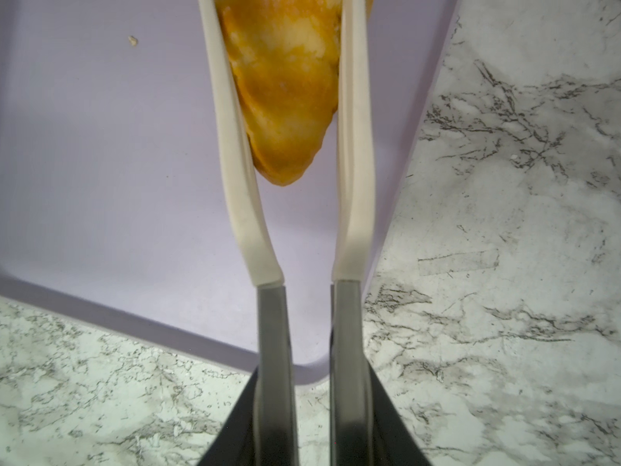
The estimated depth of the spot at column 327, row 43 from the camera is 3.4 inches.
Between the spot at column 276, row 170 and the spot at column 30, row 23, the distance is 8.0 inches.
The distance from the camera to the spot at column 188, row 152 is 6.9 inches.
